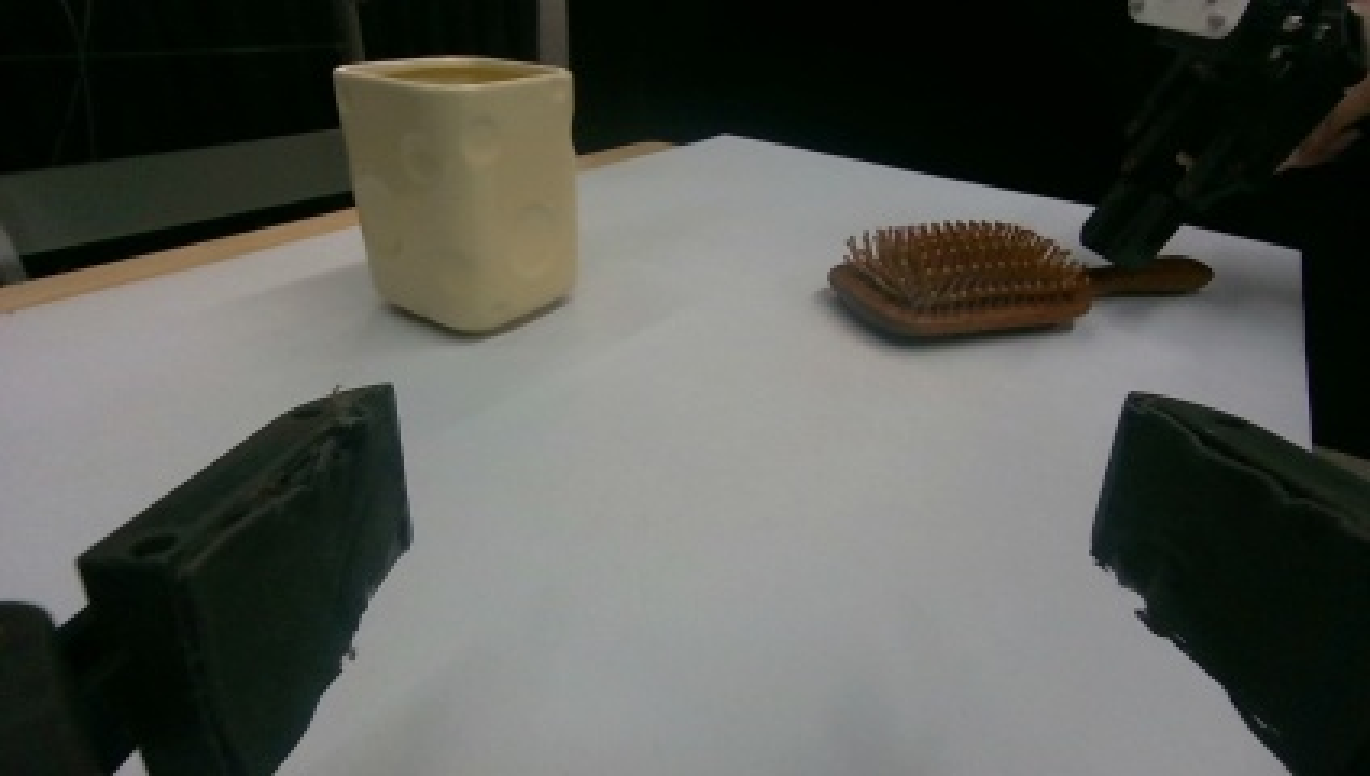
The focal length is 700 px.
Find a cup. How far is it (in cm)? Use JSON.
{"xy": [453, 121], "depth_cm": 27.2}
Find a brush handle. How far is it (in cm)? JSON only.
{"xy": [1171, 276], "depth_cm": 40.9}
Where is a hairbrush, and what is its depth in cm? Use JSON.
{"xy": [938, 279], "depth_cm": 34.4}
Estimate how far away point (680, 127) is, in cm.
140.6
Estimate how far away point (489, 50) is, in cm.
200.0
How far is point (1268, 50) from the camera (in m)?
0.325
